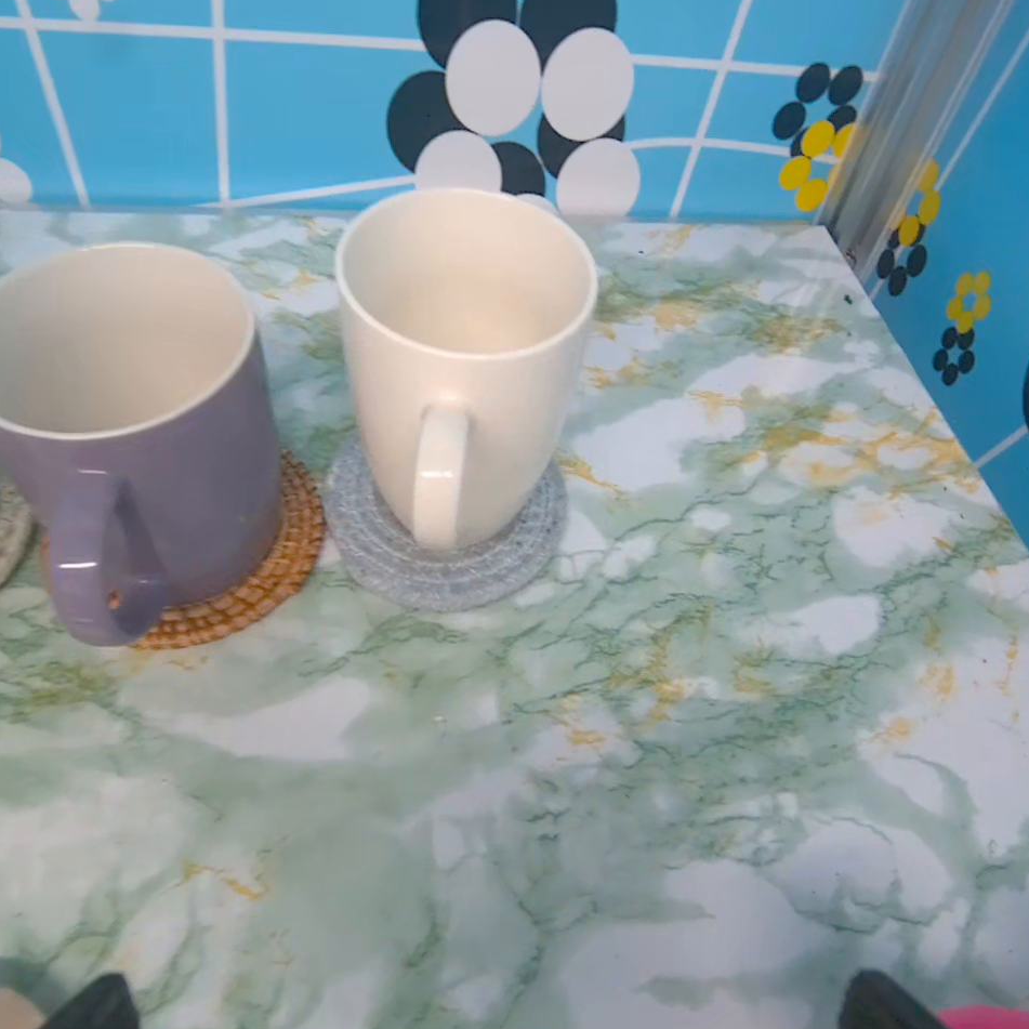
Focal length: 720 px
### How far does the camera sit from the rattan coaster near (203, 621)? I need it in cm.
26.8cm

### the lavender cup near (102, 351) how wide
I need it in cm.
7.8cm

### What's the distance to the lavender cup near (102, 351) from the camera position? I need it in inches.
10.2in

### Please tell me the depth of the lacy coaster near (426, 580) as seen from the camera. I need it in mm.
284mm

